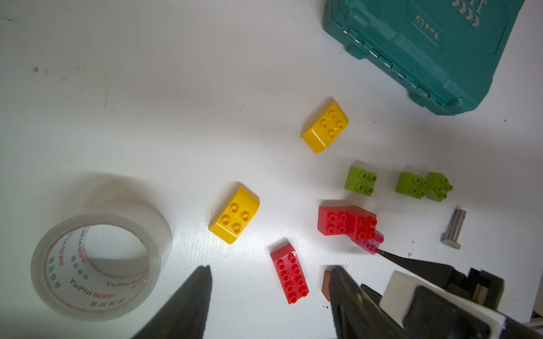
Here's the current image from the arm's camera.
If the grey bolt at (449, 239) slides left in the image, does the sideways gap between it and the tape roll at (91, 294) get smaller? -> Yes
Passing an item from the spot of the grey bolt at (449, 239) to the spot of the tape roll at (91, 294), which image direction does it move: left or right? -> Left
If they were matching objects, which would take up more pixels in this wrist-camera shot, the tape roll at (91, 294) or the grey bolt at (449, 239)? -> The tape roll
